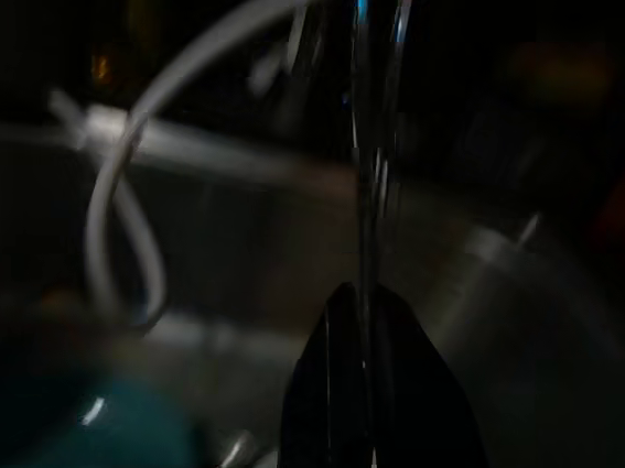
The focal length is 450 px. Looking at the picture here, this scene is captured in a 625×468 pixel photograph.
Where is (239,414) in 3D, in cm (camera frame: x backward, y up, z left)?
(-40.7, -16.4, 6.7)

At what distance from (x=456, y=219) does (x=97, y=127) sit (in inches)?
12.73

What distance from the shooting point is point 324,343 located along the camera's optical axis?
0.271 feet

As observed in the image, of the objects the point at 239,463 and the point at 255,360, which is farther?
the point at 255,360

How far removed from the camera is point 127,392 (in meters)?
0.391

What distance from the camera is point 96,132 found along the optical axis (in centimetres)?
37.0

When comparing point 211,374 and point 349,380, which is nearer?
point 349,380

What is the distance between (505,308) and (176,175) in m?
0.311

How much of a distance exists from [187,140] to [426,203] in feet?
0.717

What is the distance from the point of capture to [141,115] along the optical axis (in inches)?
10.86

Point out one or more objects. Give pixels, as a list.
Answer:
- thin metal utensil (370, 137)

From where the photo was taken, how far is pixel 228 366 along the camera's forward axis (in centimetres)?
43.2

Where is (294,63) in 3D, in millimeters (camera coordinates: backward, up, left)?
(-386, 149, 16)

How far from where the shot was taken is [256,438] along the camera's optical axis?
39.3 centimetres

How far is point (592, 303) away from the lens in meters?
0.331

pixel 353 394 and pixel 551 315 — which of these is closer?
pixel 353 394

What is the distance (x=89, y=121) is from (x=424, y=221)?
0.302m

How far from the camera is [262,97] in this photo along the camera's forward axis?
427mm
